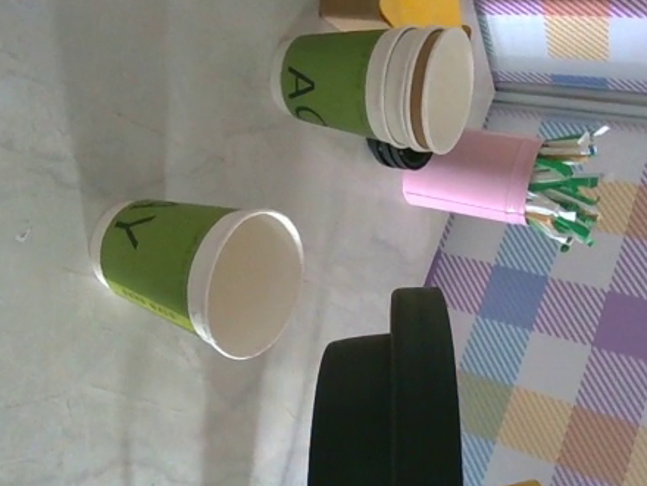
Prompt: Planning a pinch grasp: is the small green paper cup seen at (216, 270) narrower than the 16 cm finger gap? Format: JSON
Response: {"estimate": true}

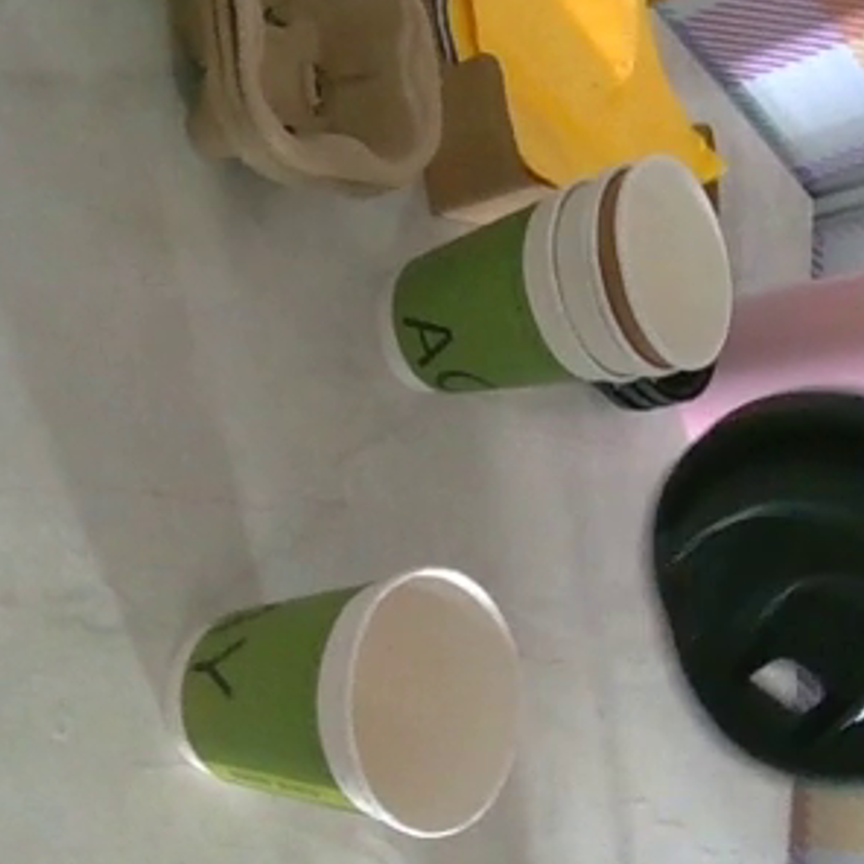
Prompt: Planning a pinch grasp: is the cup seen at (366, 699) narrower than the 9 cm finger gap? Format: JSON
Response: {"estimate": true}

